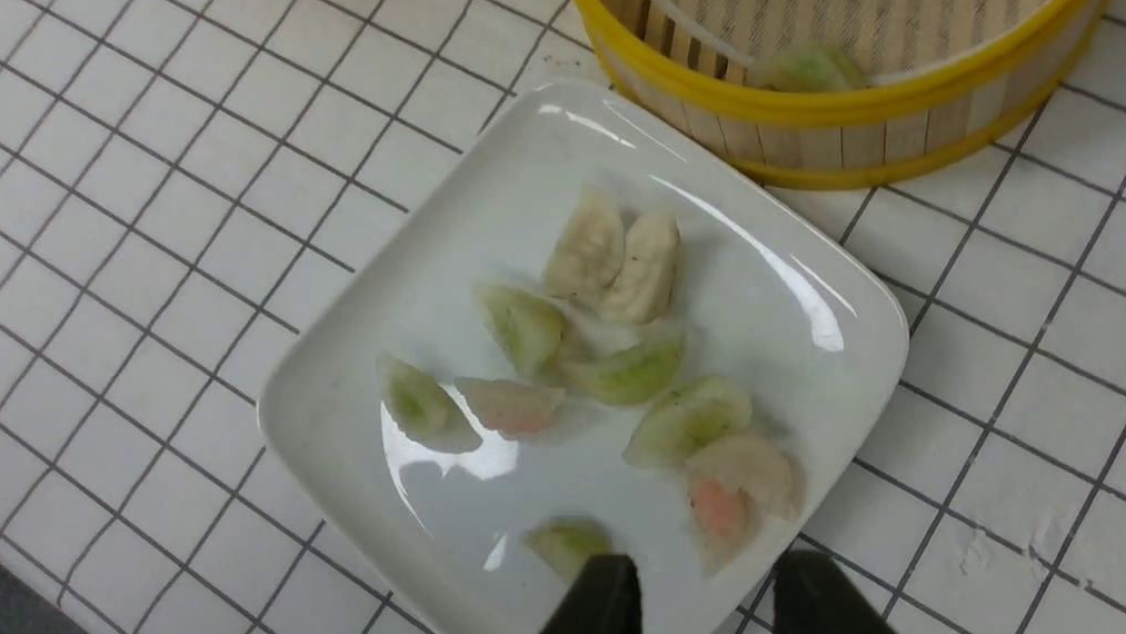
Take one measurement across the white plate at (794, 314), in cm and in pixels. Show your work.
Actual size ≈ 24.3 cm
Opposite edges: (405, 596), (768, 195)
Size in pixels = sqrt((768 - 405)^2 + (596 - 195)^2) = 541 px
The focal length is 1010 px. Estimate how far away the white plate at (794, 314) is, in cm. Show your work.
Depth = focal length * actual size / size in pixels = 1010 * 24.3 / 541 = 45.4 cm
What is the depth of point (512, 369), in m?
0.47
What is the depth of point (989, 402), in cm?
43.6
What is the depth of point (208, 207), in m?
0.55
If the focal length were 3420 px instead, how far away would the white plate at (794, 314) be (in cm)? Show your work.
Depth = focal length * actual size / size in pixels = 3420 * 24.3 / 541 = 153.6 cm
